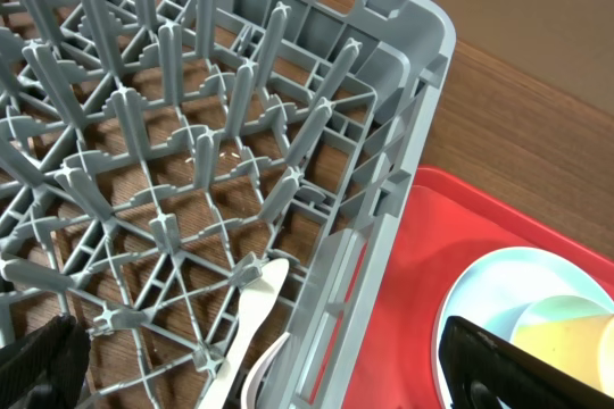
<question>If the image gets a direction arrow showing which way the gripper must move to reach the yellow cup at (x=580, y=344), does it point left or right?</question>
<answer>Right.</answer>
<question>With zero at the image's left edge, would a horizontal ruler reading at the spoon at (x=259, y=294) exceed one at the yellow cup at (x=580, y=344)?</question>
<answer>No.</answer>
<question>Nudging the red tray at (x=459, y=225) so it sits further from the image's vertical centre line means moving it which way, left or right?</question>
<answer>Right.</answer>
